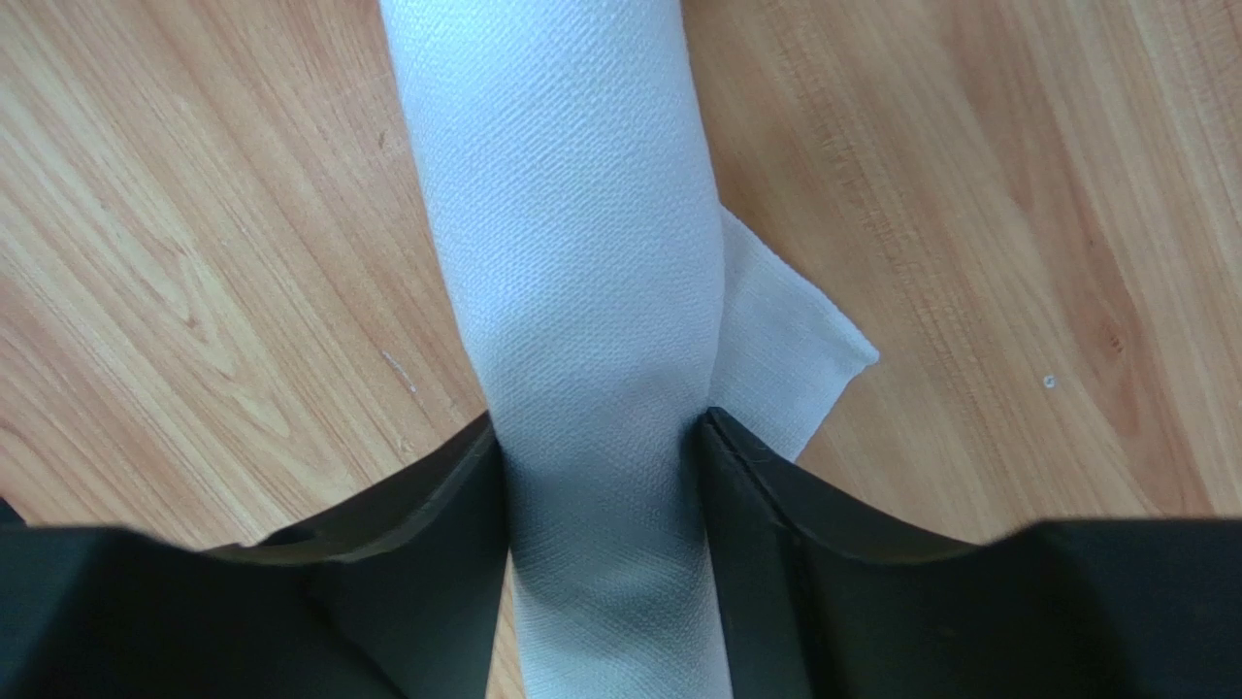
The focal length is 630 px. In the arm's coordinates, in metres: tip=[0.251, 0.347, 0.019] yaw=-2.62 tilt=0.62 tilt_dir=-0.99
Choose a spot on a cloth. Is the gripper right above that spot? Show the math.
Cloth: pixel (640, 318)
Where the gripper would land: (610, 419)
Offset right in the image ≈ 0.008 m
Offset up in the image ≈ 0.031 m
Image right, in the arm's axes = (cos(yaw), sin(yaw)) = (cos(-2.62), sin(-2.62)) = (-0.867, -0.498)
Image up, in the arm's axes = (-sin(yaw), cos(yaw)) = (0.498, -0.867)
Move = offset right × image right + offset up × image up = 0.008 × (-0.867, -0.498) + 0.031 × (0.498, -0.867) = (0.009, -0.031) m
Goal = tip + move = (0.251, 0.347) + (0.009, -0.031) = (0.260, 0.316) m
Length of the move = √(0.009² + (-0.031)²) = 0.032 m
Lined up (within 0.02 m)? 0.032 ≥ 0.02, so no
